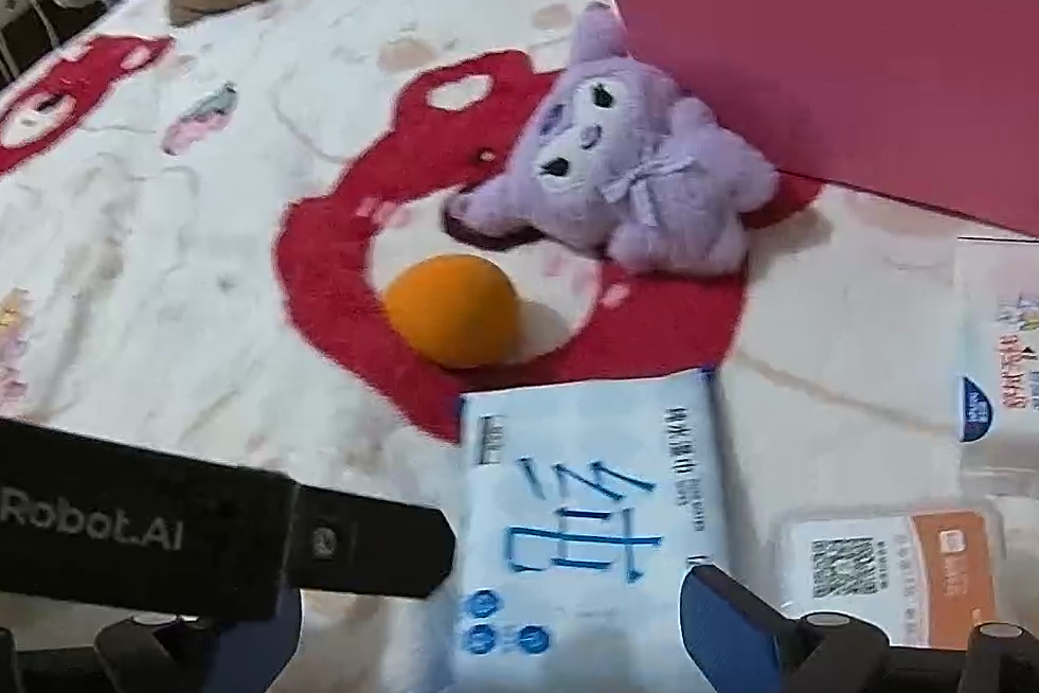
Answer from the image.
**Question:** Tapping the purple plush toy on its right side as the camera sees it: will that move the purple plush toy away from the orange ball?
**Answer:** no

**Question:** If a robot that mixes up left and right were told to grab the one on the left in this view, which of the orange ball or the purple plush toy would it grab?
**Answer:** the purple plush toy

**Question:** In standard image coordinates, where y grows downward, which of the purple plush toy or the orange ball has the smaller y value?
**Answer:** the purple plush toy

